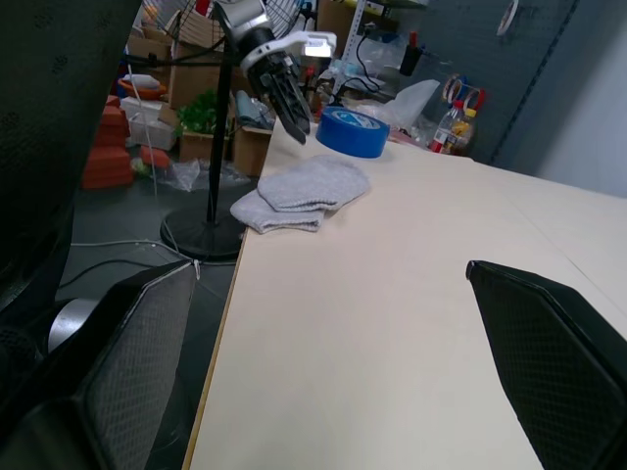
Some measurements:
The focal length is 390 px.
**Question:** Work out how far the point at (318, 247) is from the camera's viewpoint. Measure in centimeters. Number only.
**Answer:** 34.0

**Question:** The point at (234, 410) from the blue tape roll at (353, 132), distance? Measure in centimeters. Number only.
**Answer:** 46.9

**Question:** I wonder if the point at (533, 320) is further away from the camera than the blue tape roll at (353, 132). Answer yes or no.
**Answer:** No.

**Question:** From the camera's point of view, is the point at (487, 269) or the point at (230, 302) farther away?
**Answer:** point at (230, 302)

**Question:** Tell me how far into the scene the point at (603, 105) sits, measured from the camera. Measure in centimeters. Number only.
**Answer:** 90.4

